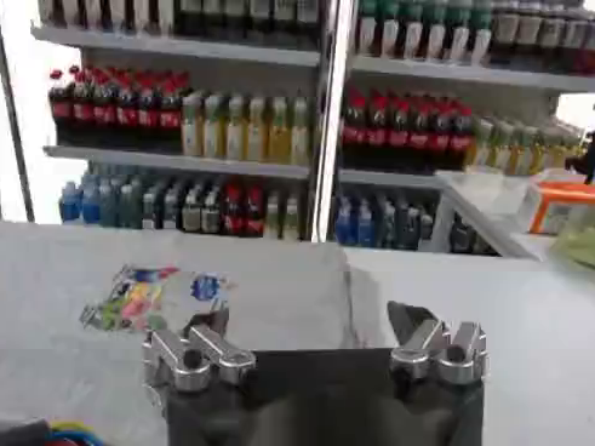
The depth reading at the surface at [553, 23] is 1.24 metres.
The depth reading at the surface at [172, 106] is 1.32 metres.
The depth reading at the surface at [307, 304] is 0.49 metres.
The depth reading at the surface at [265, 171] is 1.36 metres.
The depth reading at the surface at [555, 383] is 0.39 metres.
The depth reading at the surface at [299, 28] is 1.27 metres.
